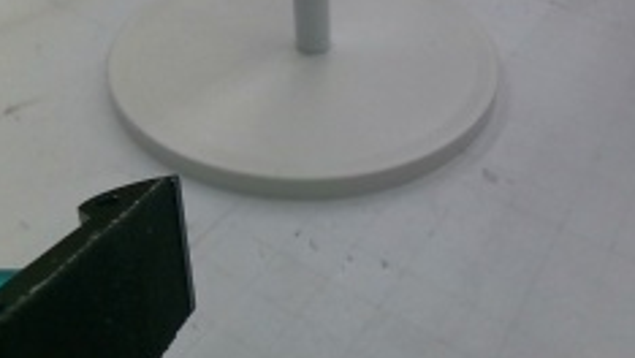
I need to know which of the point at (468, 28) and the point at (289, 193) is farther from the camera.
Answer:
The point at (468, 28)
Compute the depth of the point at (123, 1) in camera coordinates. No need to be exact.
Answer:
About 15 inches
I need to know: is the point at (413, 131) over 20 inches from the camera?
Answer:
No
I want to know how far the point at (294, 150) is from the camera. No need to be exact.
Answer:
About 11 inches
Say how far the point at (123, 1) is from the point at (80, 120). No need to be exact.
Answer:
About 5 inches
Please tell me the depth of the point at (411, 28) as seen from the camera. No need to be exact.
Answer:
About 14 inches
How far is the point at (294, 150) away from the point at (411, 28)? No need to be exact.
Answer:
About 5 inches
